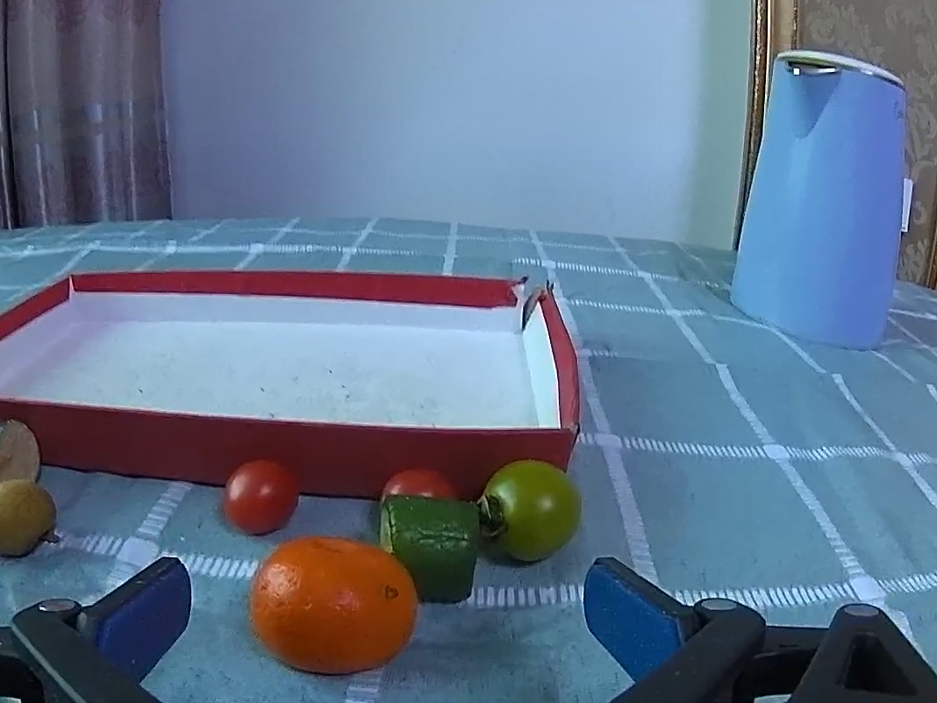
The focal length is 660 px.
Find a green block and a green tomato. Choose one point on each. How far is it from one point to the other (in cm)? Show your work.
Green block: at (431, 544), depth ≈ 18.3 cm
Green tomato: at (532, 509), depth ≈ 20.2 cm
Difference in the image plane ≈ 3.4 cm
Depth difference = 20.2 - 18.3 = 1.9 cm
Distance = √(difference in the image plane² + depth difference²) = √(3.4² + 1.9²) = 3.9 cm
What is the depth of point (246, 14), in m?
1.140
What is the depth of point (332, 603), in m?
0.156
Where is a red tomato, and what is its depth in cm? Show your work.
Location: (261, 496)
Opposite edges: (239, 531), (281, 463)
Span in the image = √((281 - 239)² + (531 - 463)²) = 80 px
Actual span ≈ 2.8 cm
Distance from the camera = focal length · actual span / span in the image = 660 · 2.8 / 80 = 23.1 cm
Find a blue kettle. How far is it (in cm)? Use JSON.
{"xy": [821, 235], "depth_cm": 40.1}
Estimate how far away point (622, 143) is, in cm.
100.2
